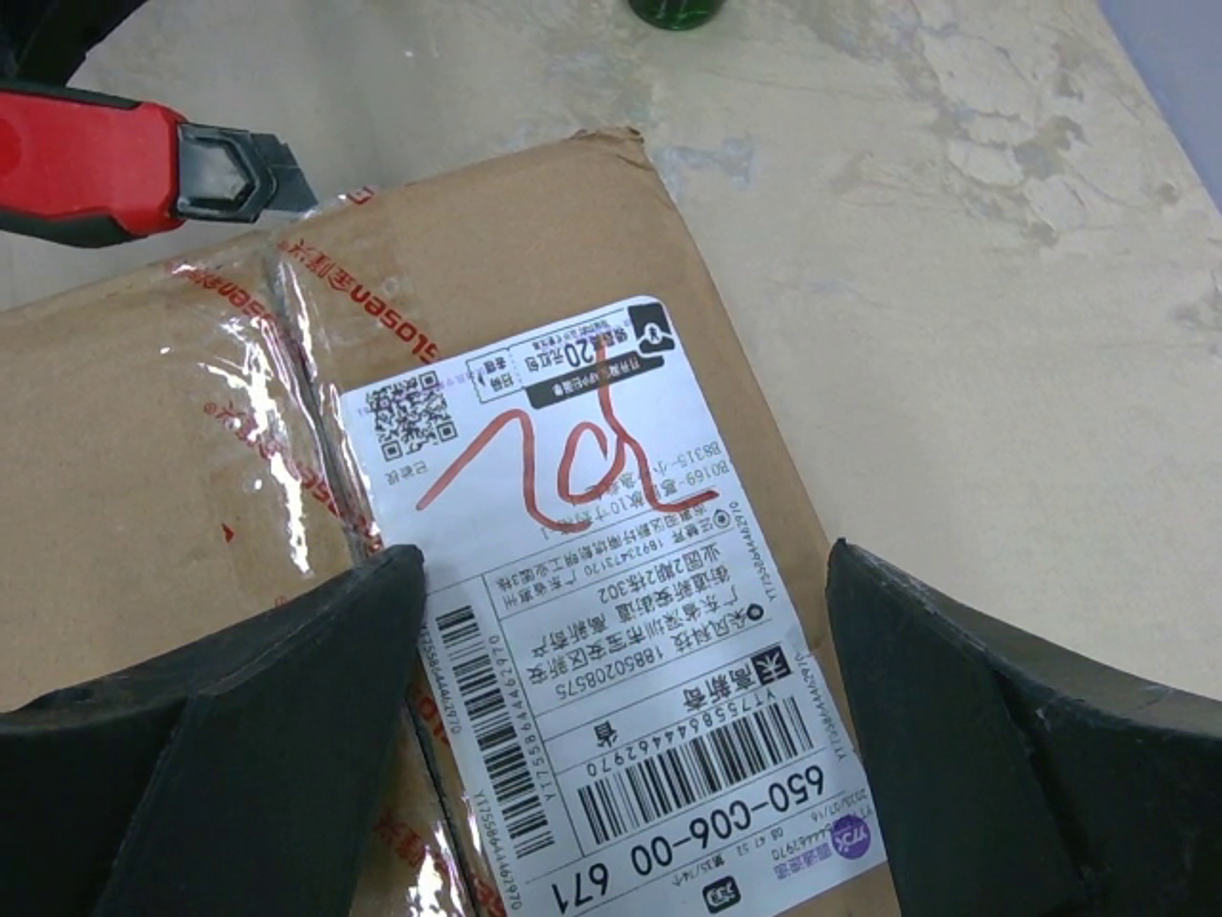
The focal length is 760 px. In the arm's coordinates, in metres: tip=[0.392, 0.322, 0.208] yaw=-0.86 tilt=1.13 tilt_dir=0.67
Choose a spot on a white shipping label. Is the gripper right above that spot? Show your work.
White shipping label: pixel (659, 763)
Spot straight below the gripper: (616, 565)
Error right in the image ≈ 0.009 m
Error up in the image ≈ -0.039 m
Image right, in the arm's axes = (cos(yaw), sin(yaw)) = (cos(-0.86), sin(-0.86)) = (0.652, -0.758)
Image up, in the arm's axes = (-sin(yaw), cos(yaw)) = (0.758, 0.652)
Move = error right × image right + error up × image up = 0.009 × (0.652, -0.758) + (-0.039) × (0.758, 0.652) = (-0.024, -0.032) m
Goal = tip + move = (0.392, 0.322) + (-0.024, -0.032) = (0.368, 0.290) m
Length of the move = √((-0.024)² + (-0.032)²) = 0.040 m
Lined up (within 0.02 m)? 0.040 ≥ 0.02, so no
